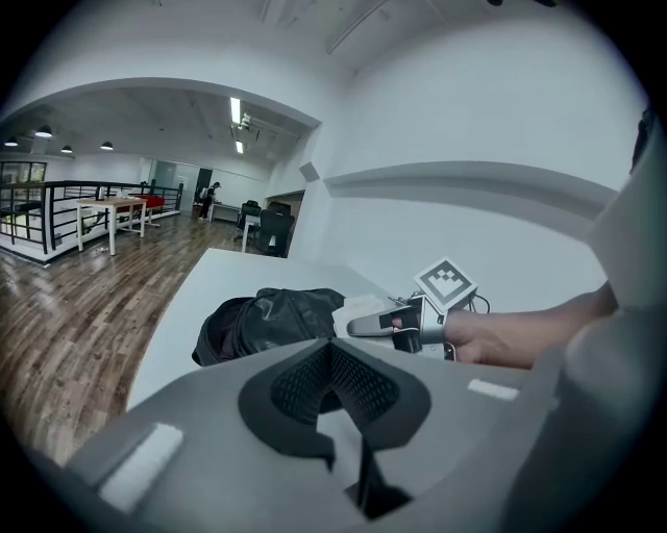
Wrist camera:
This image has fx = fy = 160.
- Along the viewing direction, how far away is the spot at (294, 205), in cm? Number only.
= 284.1
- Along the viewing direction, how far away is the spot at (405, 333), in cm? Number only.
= 19.2
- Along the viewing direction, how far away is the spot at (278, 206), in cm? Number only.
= 214.0
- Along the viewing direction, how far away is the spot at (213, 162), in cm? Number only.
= 423.8
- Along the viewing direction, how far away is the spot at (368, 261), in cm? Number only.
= 111.5
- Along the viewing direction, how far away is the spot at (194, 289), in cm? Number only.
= 39.0
